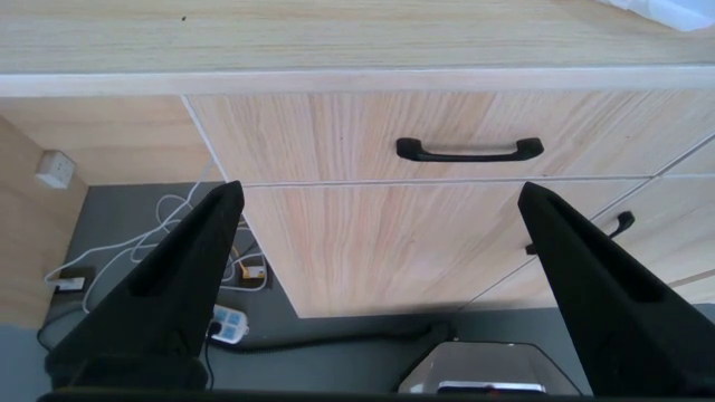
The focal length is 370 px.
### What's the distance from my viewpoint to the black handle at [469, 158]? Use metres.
0.30 m.

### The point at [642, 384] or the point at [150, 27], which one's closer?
The point at [642, 384].

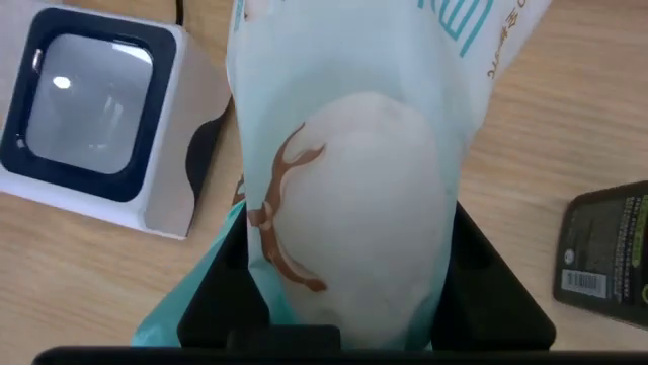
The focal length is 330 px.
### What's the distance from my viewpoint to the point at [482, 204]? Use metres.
0.20 m.

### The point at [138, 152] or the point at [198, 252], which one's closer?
The point at [138, 152].

